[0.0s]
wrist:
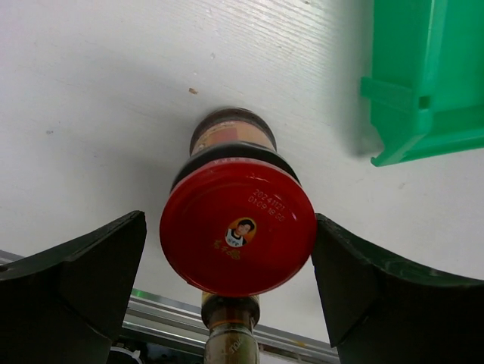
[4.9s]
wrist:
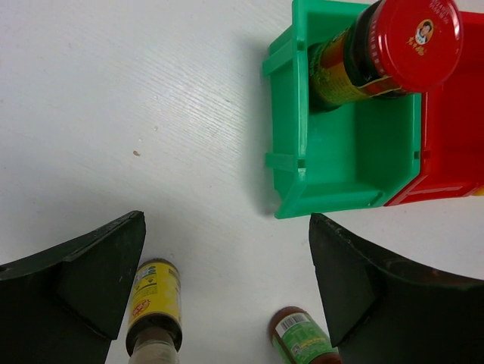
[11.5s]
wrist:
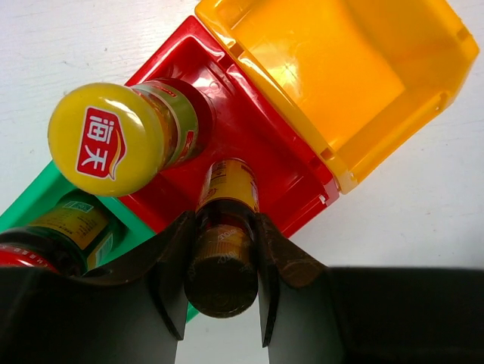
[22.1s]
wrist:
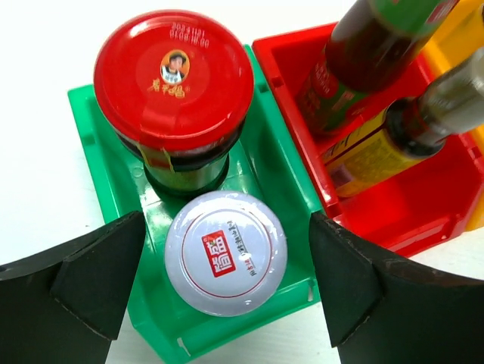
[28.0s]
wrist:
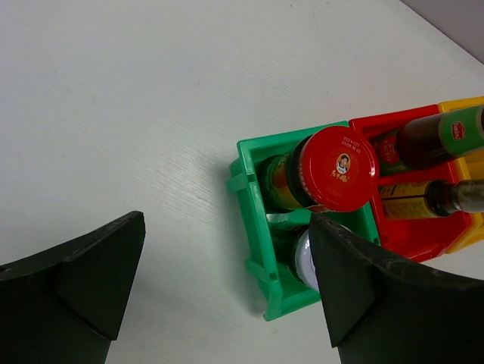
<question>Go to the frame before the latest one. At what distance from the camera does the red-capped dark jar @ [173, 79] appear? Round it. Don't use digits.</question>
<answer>Five inches.</answer>
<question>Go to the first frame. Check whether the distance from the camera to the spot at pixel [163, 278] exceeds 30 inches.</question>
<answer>No.</answer>
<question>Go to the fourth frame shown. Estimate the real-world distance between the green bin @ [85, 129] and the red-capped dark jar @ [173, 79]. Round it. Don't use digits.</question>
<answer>Three inches.</answer>
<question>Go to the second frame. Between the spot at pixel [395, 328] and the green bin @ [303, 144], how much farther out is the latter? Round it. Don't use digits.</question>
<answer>Six inches.</answer>
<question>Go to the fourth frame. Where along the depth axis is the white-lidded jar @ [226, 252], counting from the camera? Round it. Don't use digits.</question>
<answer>Six inches.</answer>
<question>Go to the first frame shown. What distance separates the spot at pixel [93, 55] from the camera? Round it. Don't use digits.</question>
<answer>Eight inches.</answer>
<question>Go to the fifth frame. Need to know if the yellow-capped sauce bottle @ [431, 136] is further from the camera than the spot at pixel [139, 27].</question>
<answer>No.</answer>
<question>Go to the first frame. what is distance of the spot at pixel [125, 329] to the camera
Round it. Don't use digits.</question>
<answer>Thirteen inches.</answer>
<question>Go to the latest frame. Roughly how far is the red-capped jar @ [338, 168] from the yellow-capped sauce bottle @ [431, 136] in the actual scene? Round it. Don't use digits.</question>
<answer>Five inches.</answer>
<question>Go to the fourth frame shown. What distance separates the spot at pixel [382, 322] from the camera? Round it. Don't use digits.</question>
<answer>Three inches.</answer>
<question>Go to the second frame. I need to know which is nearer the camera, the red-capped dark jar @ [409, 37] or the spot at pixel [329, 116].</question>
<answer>The red-capped dark jar @ [409, 37].</answer>
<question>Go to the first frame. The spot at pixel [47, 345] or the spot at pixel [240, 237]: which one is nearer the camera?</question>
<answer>The spot at pixel [47, 345].</answer>
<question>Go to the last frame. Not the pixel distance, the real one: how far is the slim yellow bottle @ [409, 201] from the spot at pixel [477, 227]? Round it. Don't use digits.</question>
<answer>Four inches.</answer>
